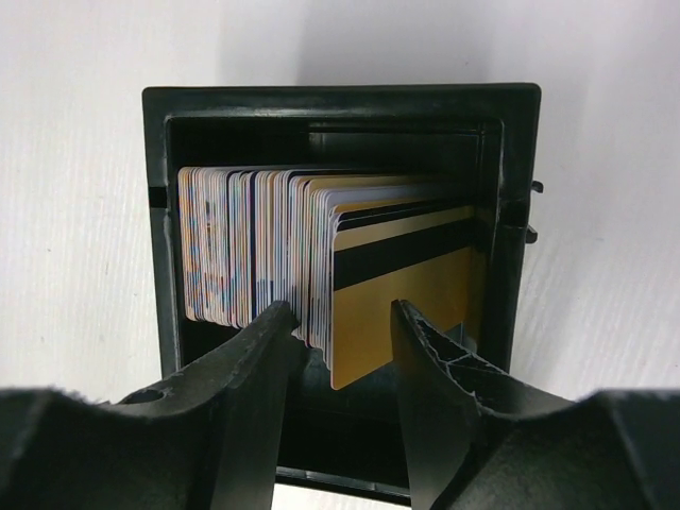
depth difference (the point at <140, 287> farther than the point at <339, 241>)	0.122 m
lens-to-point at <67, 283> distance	0.266 m
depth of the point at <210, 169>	0.151 m
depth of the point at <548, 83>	0.188 m
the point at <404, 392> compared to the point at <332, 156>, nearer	the point at <404, 392>
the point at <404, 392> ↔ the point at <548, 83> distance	0.148 m
